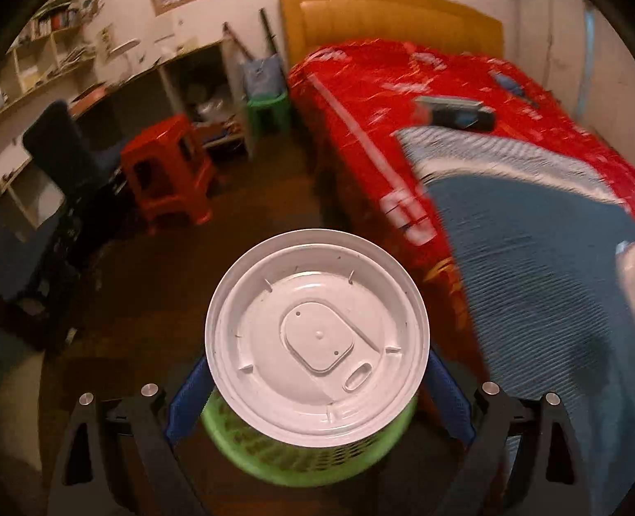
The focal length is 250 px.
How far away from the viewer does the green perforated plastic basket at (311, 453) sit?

I'd say 0.290 m.

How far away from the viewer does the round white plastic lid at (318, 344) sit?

I'd say 0.105 m.

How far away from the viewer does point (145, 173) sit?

I'd say 1.064 m.

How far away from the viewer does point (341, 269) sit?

I'd say 0.122 m.

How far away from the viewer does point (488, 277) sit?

I'd say 0.208 m.

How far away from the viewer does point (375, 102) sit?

I'd say 0.540 m.

